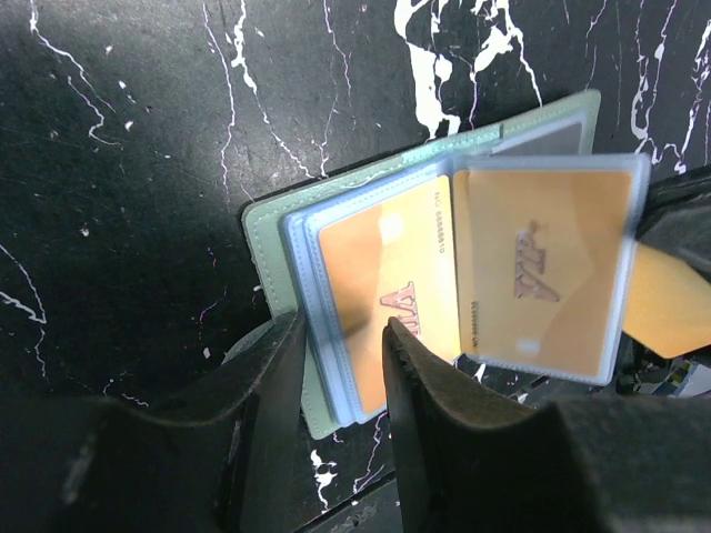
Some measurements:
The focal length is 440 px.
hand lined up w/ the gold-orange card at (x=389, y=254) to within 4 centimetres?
Yes.

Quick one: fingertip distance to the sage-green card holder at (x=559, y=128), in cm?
12.6 centimetres.

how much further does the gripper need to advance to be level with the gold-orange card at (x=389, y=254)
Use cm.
2.0 centimetres.

